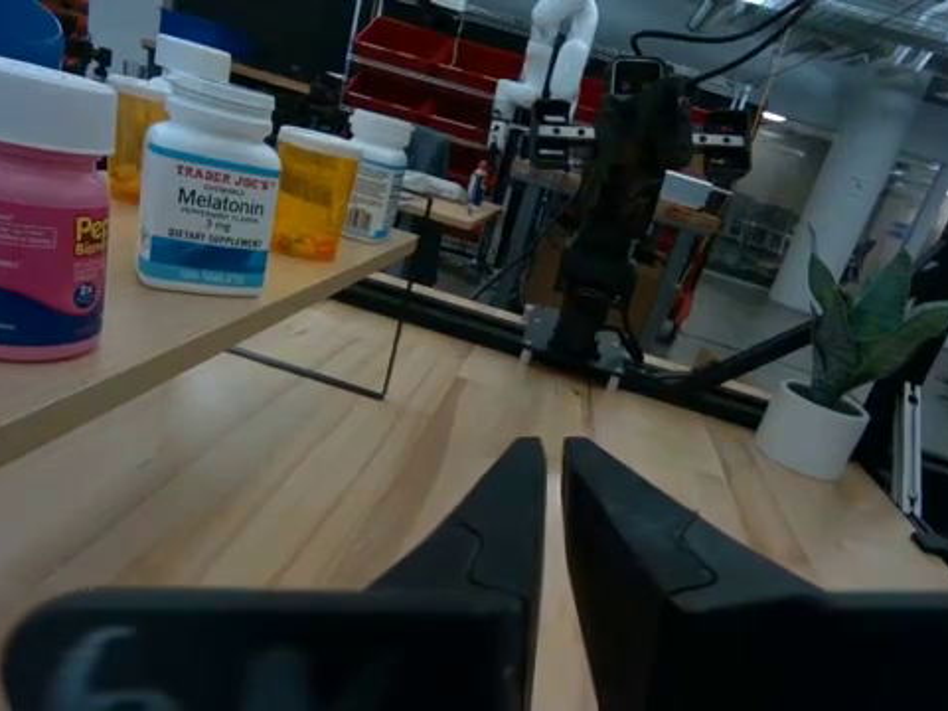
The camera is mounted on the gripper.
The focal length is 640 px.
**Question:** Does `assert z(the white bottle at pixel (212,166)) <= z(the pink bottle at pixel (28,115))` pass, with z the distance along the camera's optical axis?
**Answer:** no

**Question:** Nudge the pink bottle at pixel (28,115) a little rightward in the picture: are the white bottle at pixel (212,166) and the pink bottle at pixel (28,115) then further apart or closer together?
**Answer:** closer together

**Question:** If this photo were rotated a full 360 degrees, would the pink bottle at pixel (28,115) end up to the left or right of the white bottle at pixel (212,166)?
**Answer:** left

